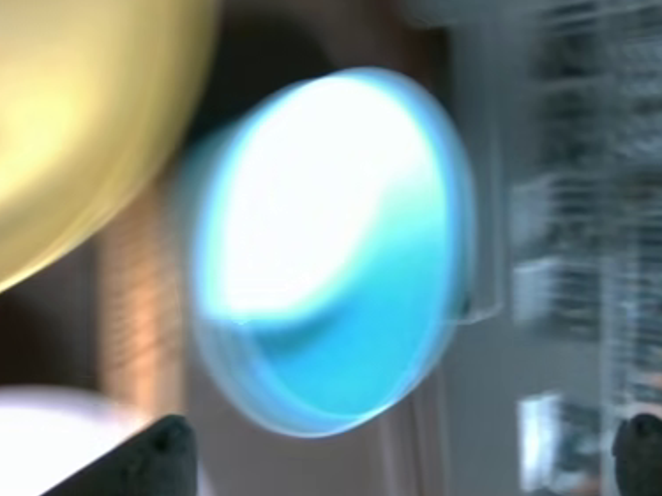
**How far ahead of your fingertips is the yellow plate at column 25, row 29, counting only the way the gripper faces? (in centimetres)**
9 cm

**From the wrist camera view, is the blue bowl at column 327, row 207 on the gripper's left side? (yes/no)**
Yes

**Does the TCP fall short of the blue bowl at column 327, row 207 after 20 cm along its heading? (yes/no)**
No

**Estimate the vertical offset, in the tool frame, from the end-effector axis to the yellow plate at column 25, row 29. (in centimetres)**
Up 6 cm

